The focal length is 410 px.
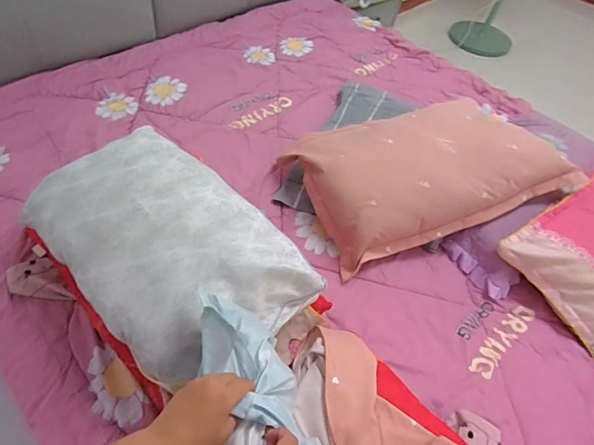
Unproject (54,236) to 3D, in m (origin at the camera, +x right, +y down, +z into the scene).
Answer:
(-0.451, 0.026, 0.732)

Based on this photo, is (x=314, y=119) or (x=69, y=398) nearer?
(x=69, y=398)

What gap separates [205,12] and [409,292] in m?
1.323

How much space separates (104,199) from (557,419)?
100.0 cm

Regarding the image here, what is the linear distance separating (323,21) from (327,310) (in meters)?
1.290

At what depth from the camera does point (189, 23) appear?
157.9cm

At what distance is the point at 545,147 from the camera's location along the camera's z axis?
107.2 cm

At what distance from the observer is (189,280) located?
68.2cm

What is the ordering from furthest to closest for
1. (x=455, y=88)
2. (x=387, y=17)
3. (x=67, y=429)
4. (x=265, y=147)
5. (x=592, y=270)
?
(x=387, y=17) → (x=455, y=88) → (x=265, y=147) → (x=592, y=270) → (x=67, y=429)

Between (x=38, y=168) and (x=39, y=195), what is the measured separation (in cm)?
33.4

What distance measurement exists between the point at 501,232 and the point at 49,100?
1.334 metres

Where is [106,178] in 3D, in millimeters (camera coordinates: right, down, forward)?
(-361, -84, 756)

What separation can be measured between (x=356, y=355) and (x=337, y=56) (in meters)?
1.183

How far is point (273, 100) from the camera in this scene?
1379 mm

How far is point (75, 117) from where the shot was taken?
46.30 inches

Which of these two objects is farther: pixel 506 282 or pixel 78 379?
pixel 506 282

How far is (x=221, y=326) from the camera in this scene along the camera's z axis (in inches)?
22.84

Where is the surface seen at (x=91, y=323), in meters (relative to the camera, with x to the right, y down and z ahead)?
(-0.435, 0.213, 0.839)

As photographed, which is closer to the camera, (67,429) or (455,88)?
(67,429)

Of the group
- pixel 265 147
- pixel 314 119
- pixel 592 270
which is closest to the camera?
pixel 592 270

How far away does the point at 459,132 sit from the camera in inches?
41.46

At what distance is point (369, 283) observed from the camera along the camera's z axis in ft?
3.346

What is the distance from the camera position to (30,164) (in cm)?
106.1
